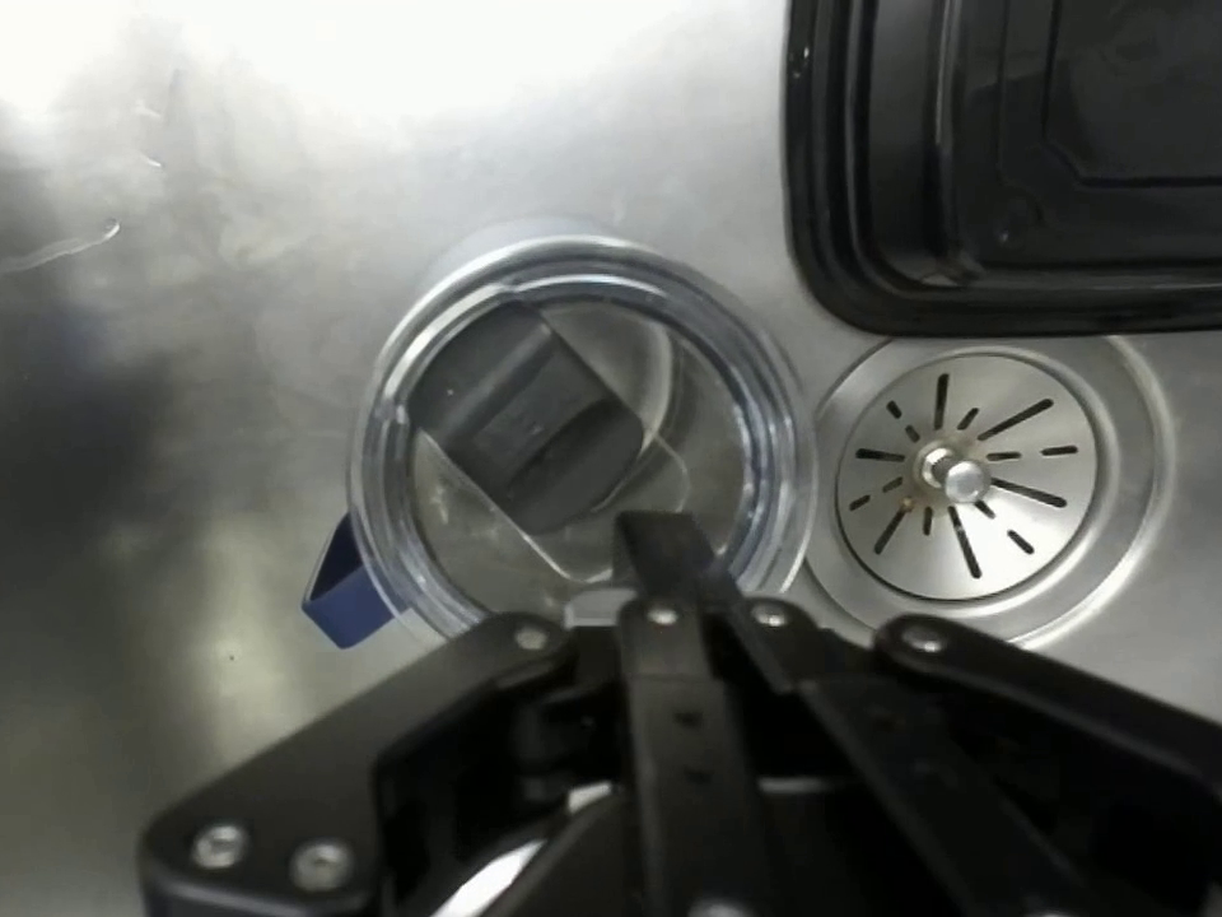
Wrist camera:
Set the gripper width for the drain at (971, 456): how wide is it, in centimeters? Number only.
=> 8.4
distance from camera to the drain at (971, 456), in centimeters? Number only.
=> 30.3
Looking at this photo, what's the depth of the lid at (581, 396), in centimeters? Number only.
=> 18.4
